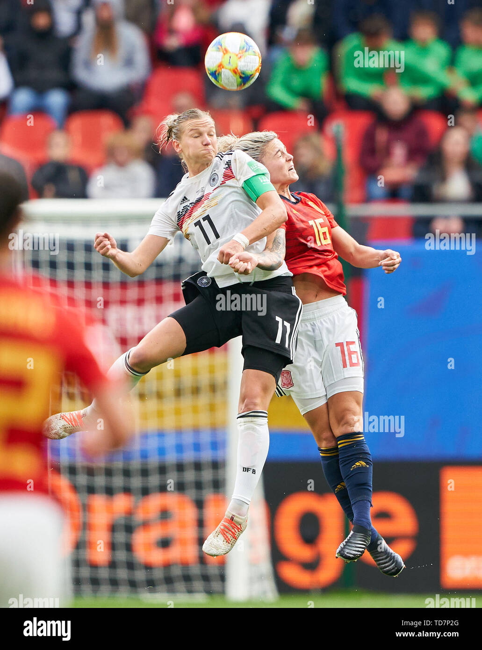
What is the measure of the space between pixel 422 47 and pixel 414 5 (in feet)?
2.86

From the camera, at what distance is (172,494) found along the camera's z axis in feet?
26.2

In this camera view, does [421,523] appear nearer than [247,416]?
No

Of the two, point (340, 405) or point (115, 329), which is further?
point (115, 329)

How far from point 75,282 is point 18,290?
4.98 meters

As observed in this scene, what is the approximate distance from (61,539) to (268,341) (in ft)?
7.79

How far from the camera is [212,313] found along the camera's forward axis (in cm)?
543

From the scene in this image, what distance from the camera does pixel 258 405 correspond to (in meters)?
5.27

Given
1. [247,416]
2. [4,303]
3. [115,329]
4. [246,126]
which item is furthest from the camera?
[246,126]

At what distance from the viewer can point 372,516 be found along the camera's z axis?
314 inches

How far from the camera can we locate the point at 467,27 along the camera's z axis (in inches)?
455

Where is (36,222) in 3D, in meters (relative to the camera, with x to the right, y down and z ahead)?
(-1.69, -0.84, 7.75)

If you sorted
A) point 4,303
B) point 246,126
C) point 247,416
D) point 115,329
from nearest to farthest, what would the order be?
point 4,303 < point 247,416 < point 115,329 < point 246,126

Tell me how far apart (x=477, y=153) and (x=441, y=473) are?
4088mm

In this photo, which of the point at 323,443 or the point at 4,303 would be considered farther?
the point at 323,443

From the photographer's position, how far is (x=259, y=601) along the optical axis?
768cm

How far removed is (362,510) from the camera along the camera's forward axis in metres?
5.42

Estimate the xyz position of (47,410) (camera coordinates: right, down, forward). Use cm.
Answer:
(-64, 28, 311)

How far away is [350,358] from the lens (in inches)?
223

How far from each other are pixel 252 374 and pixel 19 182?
2463 mm

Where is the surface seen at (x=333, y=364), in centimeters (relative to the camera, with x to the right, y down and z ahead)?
(56, 24, 569)

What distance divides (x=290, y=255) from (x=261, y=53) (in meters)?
6.58

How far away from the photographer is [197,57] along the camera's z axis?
11.8 m
